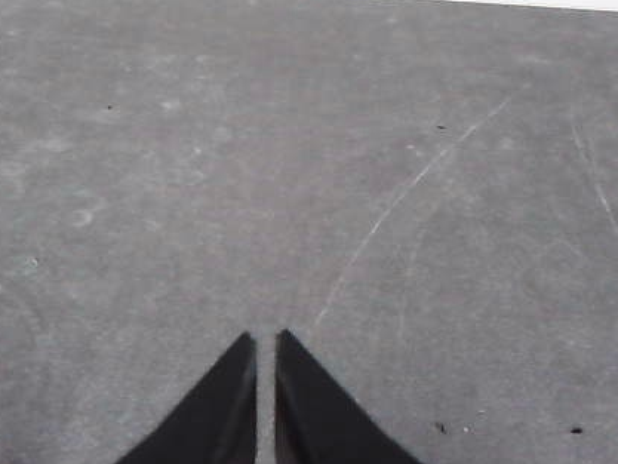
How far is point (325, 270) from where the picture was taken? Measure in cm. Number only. 33
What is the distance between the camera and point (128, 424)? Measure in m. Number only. 0.24
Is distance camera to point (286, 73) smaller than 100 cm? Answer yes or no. yes
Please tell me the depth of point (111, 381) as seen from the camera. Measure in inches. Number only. 10
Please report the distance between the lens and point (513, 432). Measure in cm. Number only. 27
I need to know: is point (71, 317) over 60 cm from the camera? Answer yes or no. no
